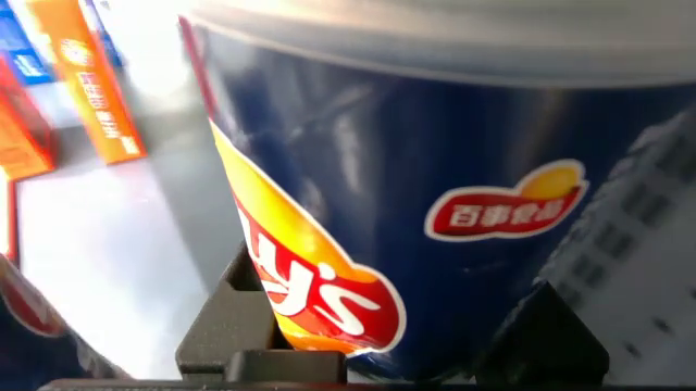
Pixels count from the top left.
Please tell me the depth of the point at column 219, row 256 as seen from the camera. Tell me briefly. 0.346 m, roughly.
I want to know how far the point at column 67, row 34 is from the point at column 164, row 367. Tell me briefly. About 0.324 m, straight-line.
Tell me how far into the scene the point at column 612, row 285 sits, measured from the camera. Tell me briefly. Around 0.178 m.
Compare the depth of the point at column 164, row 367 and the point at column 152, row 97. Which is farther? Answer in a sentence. The more distant is the point at column 152, row 97.
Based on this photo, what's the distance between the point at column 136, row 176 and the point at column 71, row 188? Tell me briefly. Approximately 0.069 m.
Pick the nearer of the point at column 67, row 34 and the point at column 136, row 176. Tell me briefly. The point at column 67, row 34, I think.
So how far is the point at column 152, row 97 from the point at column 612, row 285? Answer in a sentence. I get 0.622 m.
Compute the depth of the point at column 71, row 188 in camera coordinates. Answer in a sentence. It's about 0.409 m away.
